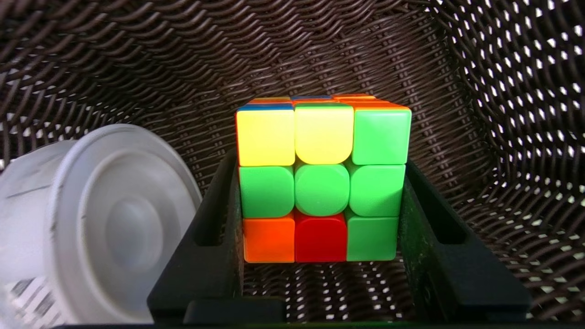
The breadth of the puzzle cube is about 2 centimetres.
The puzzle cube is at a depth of 11 centimetres.
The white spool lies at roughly 11 centimetres from the camera.
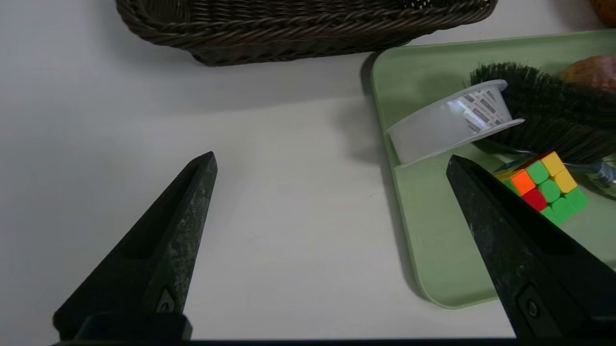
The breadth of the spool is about 4 centimetres.
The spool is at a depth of 23 centimetres.
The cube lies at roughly 27 centimetres from the camera.
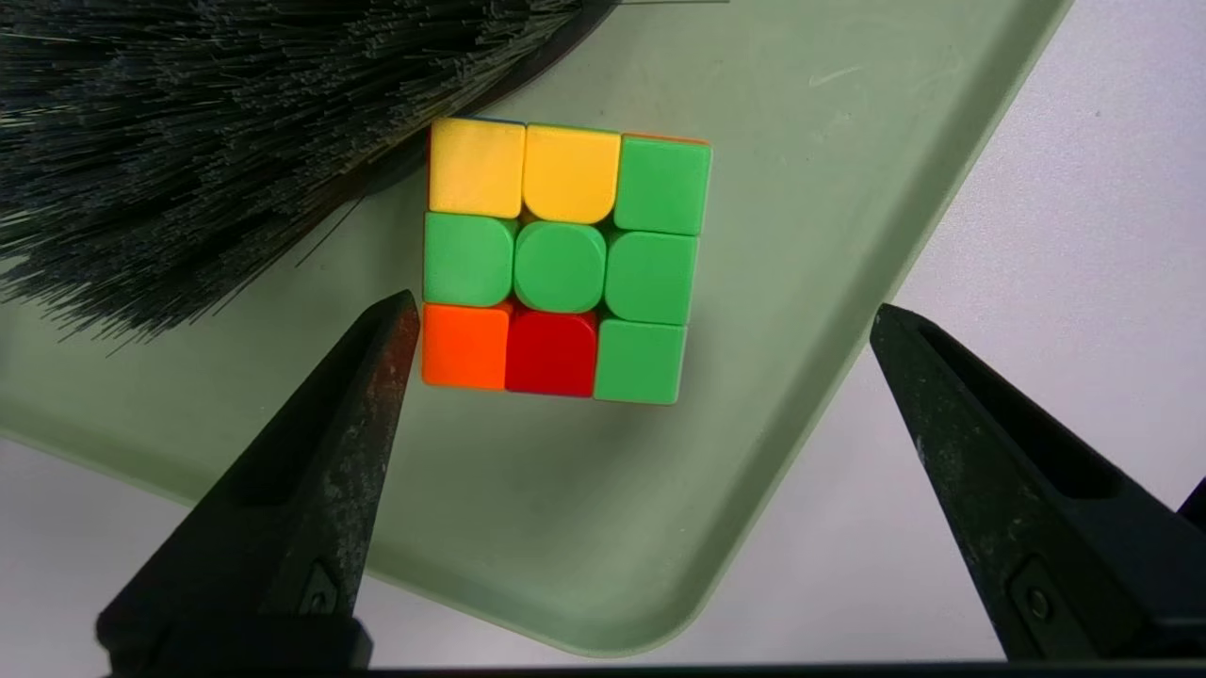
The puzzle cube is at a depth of 12 centimetres.
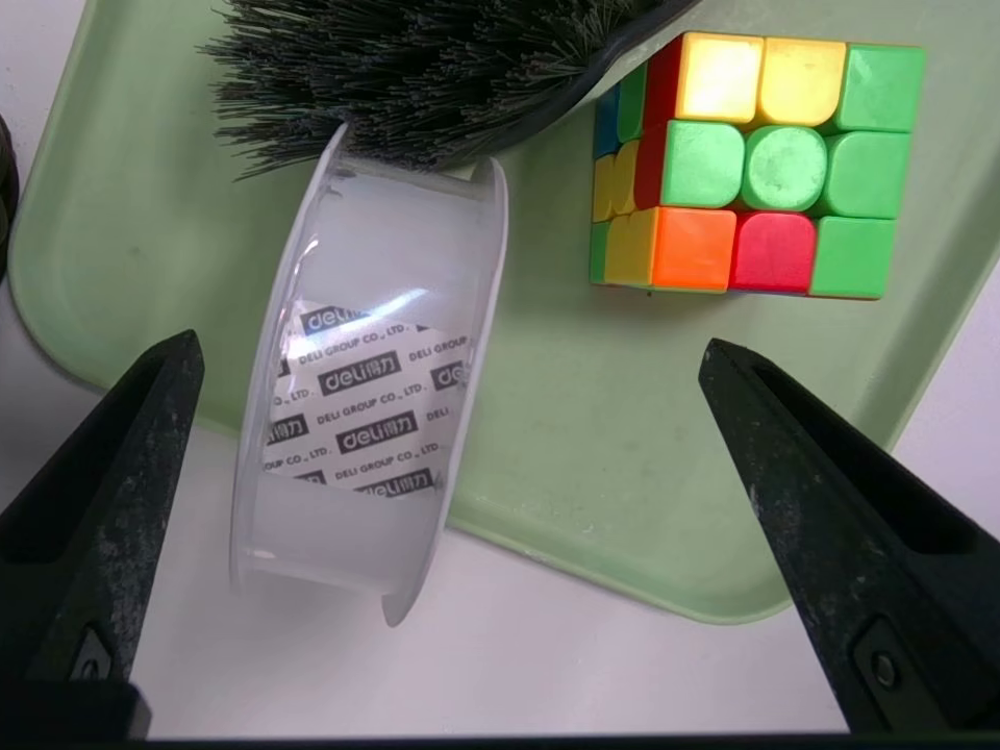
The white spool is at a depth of 11 centimetres.
